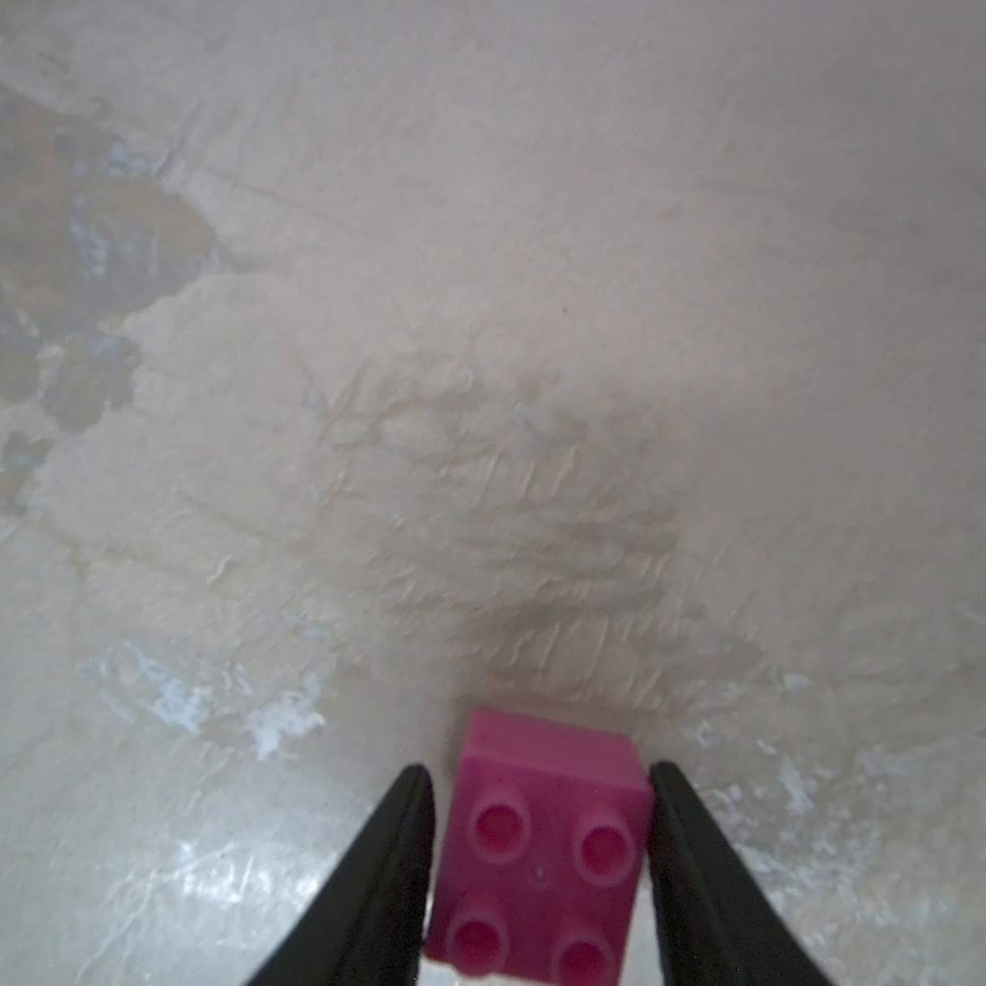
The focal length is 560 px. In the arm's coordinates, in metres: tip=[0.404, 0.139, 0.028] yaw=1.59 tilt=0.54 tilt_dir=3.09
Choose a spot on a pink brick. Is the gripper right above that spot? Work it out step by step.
Pink brick: at (541, 853)
Going straight down, the gripper lands at: (543, 804)
Error right in the picture ≈ -0.001 m
Error up in the picture ≈ -0.003 m
Picture right, in the arm's axes = (cos(yaw), sin(yaw)) = (cos(1.59), sin(1.59)) = (-0.019, 1.000)
Picture up, in the arm's axes = (-sin(yaw), cos(yaw)) = (-1.000, -0.019)
Move = error right · picture right + error up · picture up = -0.001 · (-0.019, 1.000) + (-0.003) · (-1.000, -0.019) = (0.003, -0.001) m
Goal = tip + move = (0.404, 0.139) + (0.003, -0.001) = (0.407, 0.138) m
Distance to move = √(0.003² + (-0.001)²) = 0.003 m
Lined up (within 0.02 m)? 0.003 < 0.02, so yes
